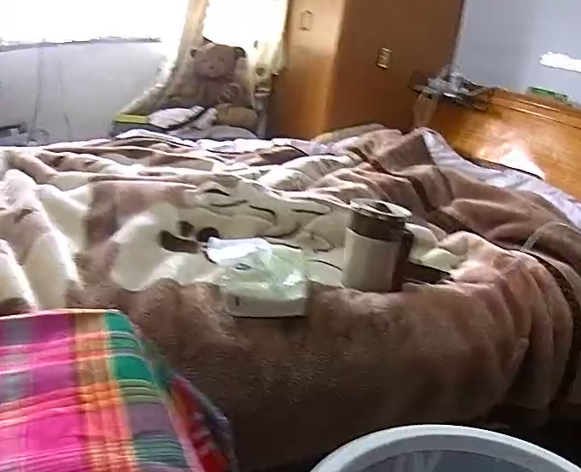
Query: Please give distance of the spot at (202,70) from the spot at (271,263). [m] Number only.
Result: 2.09
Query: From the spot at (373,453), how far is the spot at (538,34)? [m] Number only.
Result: 1.87
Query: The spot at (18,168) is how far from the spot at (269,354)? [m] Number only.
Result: 1.00
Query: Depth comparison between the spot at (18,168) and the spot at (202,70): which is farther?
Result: spot at (202,70)
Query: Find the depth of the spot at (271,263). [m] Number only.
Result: 0.62
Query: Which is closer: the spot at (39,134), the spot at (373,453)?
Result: spot at (373,453)
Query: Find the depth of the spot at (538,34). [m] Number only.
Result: 1.68
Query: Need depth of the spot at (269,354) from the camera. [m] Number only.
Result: 0.57
